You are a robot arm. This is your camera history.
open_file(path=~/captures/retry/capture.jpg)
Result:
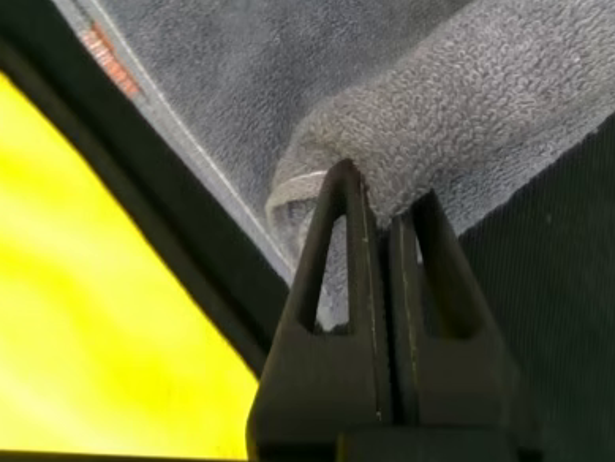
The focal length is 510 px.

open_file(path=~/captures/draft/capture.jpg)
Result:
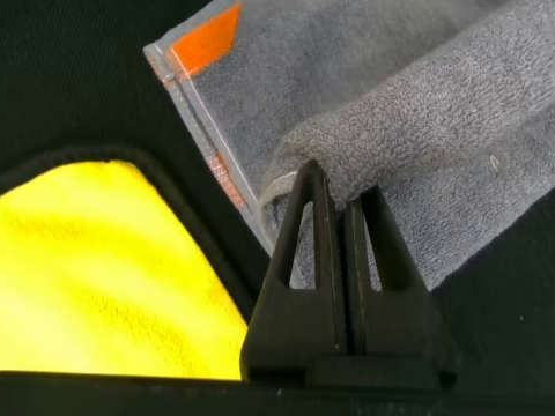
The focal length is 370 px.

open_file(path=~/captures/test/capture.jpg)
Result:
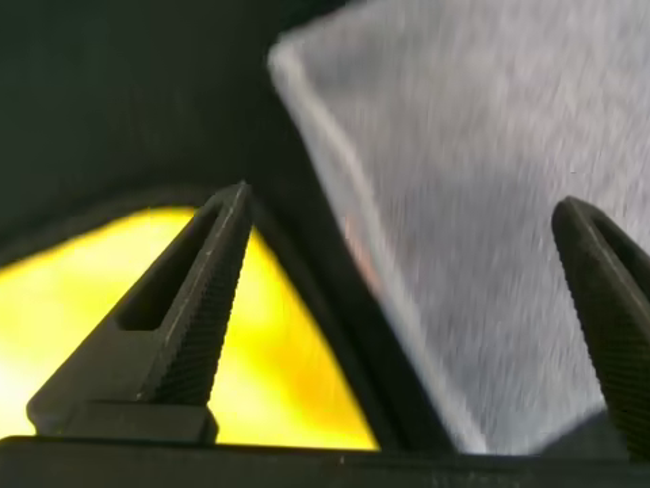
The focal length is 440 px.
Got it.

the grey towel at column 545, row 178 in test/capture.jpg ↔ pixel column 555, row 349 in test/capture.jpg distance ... 6 cm
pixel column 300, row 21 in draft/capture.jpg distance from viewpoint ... 20 cm
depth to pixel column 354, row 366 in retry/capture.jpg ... 8 cm
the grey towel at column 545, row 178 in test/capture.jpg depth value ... 15 cm
